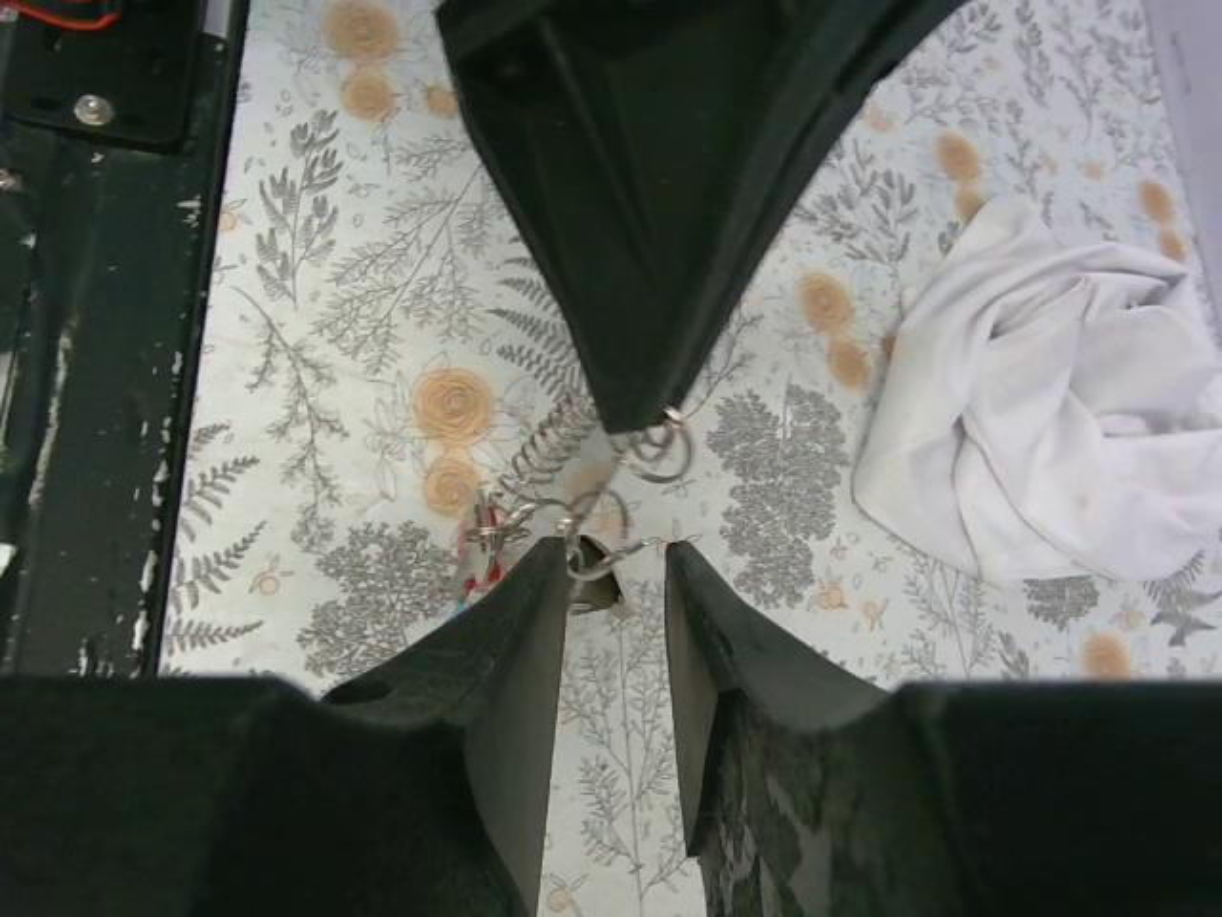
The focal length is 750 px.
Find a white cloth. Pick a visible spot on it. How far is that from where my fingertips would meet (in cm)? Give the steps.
Where the fingertips would meet: pixel (614, 560), depth ≈ 14.9 cm
White cloth: pixel (1045, 440), depth ≈ 45.6 cm
Forward = object depth − fingertip depth = 45.6 − 14.9 = 30.7 cm
Right of the fingertips ≈ 26.4 cm
Down from the fingertips ≈ -3.5 cm
Distance = √(forward² + right² + down²) = √(30.7² + 26.4² + (-3.5)²) = 40.6 cm
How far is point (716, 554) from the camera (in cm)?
39.1
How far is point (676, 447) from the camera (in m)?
0.399
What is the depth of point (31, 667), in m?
0.284
